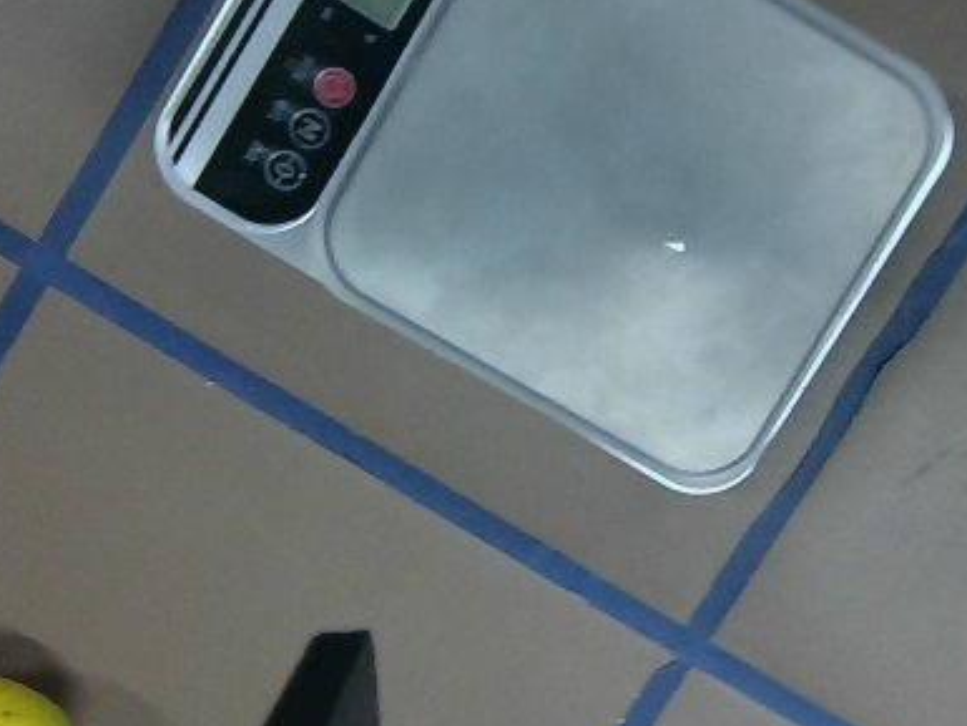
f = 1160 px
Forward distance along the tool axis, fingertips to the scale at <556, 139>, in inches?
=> Roughly 7.0in ahead of the tips.
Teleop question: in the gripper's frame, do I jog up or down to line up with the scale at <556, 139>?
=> It's up.
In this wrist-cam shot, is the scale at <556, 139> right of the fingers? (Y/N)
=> N
